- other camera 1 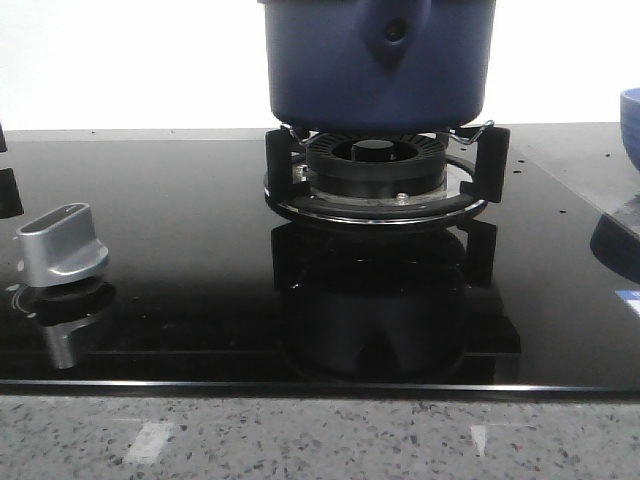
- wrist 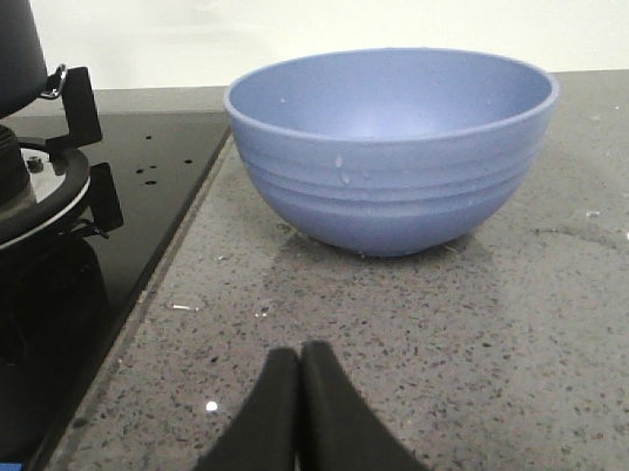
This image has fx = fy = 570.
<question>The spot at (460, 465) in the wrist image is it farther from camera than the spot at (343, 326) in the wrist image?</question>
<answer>No</answer>
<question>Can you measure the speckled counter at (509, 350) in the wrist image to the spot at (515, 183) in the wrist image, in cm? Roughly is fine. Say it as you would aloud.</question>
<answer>Seven centimetres</answer>
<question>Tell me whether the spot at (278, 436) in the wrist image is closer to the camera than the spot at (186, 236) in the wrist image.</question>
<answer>Yes</answer>
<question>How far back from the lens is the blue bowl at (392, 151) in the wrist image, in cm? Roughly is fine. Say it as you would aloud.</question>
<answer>Twenty centimetres</answer>
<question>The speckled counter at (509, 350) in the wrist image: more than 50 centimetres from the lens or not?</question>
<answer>No</answer>
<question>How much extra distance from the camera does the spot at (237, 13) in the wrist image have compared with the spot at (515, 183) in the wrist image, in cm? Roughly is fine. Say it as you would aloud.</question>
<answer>Twenty-nine centimetres</answer>
